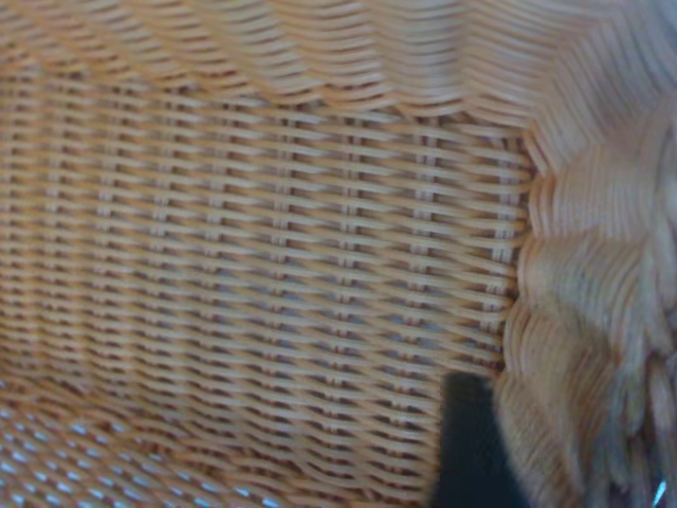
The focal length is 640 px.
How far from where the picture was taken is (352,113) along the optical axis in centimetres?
20.6

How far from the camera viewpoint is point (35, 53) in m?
0.251

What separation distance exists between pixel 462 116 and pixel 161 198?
116 millimetres

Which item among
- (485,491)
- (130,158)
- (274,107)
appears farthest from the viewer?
(130,158)

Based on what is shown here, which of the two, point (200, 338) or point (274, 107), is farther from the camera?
point (200, 338)

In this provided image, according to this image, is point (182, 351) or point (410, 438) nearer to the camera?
point (410, 438)

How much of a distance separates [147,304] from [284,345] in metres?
0.060

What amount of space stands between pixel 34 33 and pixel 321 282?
14.1 cm

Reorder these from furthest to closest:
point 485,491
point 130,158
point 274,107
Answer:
1. point 130,158
2. point 274,107
3. point 485,491

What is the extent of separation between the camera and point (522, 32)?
150 mm

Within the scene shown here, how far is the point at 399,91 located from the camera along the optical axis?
0.195 metres

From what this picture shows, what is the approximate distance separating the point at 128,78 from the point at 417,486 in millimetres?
177

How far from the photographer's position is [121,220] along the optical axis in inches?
9.86

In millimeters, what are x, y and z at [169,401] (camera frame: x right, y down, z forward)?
(-64, 56, 255)

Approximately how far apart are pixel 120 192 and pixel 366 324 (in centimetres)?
10.9

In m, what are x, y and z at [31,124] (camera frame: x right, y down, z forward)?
(-0.121, -0.054, 0.260)

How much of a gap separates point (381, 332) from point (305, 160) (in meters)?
0.063

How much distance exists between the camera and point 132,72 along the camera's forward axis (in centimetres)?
23.4

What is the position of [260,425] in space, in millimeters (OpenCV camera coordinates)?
(-27, 62, 240)

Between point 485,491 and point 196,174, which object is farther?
point 196,174

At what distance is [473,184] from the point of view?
0.637ft

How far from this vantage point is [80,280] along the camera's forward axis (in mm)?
263

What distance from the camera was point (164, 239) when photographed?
0.244 meters
